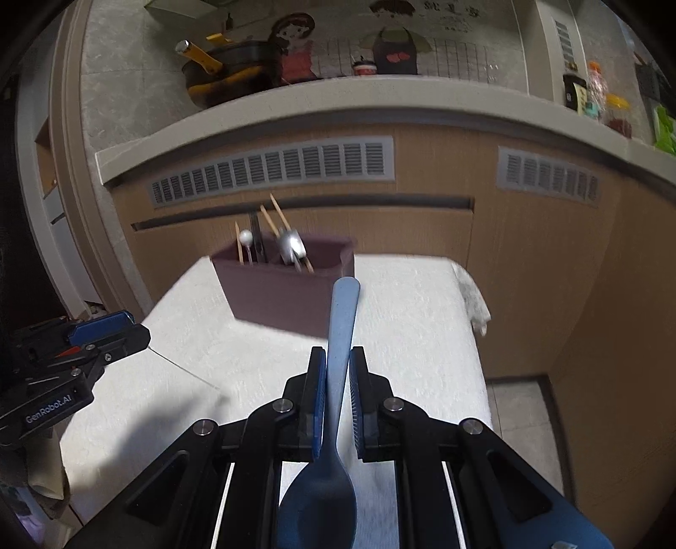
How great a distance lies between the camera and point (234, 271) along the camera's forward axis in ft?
1.03

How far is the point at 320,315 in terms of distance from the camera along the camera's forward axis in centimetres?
30.8

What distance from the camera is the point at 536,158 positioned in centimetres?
33.0

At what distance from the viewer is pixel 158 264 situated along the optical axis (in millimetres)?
650

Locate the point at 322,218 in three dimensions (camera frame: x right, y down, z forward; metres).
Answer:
(-0.027, -0.131, 0.493)

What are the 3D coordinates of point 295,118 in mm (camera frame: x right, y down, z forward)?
(-73, -298, 386)

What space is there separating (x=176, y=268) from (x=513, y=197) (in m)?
0.84

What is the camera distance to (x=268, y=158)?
0.44 meters

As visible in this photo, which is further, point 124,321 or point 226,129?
point 226,129

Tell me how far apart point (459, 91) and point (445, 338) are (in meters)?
0.38

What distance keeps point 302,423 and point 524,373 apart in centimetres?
87.5

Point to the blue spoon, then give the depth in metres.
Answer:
(338,359), 0.125 metres

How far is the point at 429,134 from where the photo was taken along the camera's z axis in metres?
0.36

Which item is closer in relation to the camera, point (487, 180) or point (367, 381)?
point (367, 381)

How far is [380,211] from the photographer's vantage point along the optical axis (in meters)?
0.46

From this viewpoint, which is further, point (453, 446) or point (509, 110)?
point (509, 110)

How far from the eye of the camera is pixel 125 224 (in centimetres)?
58.9

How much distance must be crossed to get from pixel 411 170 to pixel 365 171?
0.08m
